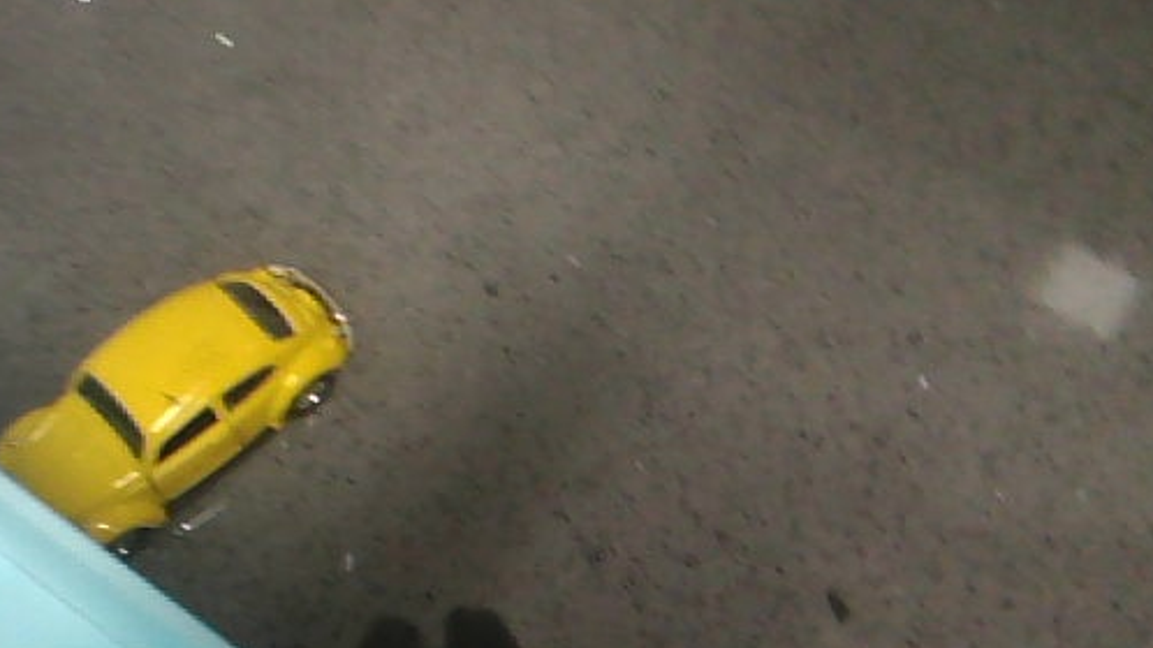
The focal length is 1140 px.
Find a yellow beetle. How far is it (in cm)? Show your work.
Pixel: (241, 352)
Opposite edges: (123, 326), (225, 461)
Apparent size = sqrt((225 - 123)**2 + (461 - 326)**2) = 169 px
Physical size ~ 4.5 cm
Distance = focal length * physical size / apparent size = 1140 * 4.5 / 169 = 30.4 cm
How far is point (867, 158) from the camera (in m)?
0.375
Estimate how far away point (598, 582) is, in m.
0.317
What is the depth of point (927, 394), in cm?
34.0
